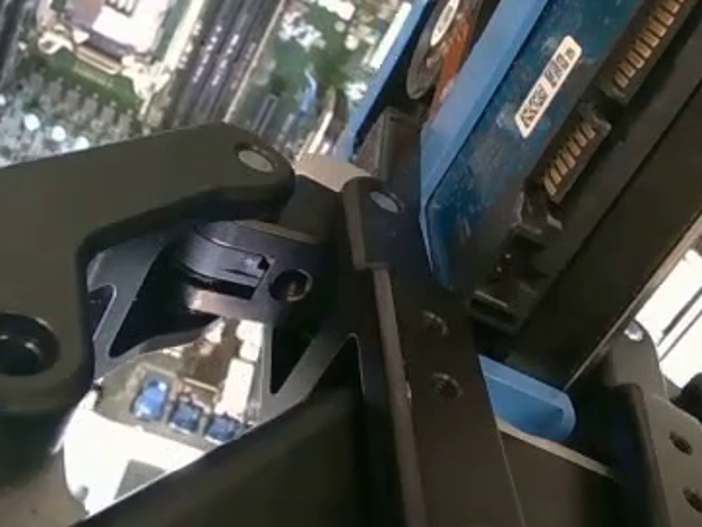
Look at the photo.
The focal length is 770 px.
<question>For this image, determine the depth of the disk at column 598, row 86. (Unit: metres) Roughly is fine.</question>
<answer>0.10m.</answer>
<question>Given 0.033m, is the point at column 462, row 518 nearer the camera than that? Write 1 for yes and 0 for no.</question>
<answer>0</answer>
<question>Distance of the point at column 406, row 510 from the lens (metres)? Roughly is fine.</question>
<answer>0.07m.</answer>
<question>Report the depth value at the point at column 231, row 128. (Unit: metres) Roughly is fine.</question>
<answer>0.11m.</answer>
